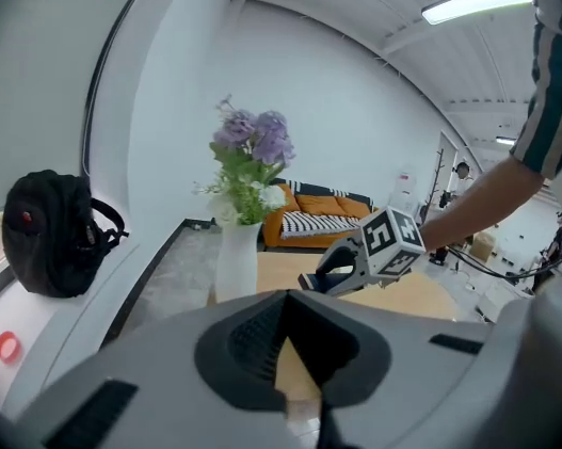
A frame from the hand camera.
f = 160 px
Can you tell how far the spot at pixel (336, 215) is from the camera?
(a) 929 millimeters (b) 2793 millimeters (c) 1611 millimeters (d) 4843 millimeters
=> c
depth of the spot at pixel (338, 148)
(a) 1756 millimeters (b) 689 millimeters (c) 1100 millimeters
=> a
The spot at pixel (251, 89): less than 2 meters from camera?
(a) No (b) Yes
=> b
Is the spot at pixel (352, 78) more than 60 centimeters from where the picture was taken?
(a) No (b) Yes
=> b
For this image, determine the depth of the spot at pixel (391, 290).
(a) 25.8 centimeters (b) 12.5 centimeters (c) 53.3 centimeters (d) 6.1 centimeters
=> c
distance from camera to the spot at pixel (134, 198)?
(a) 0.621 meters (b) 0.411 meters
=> a
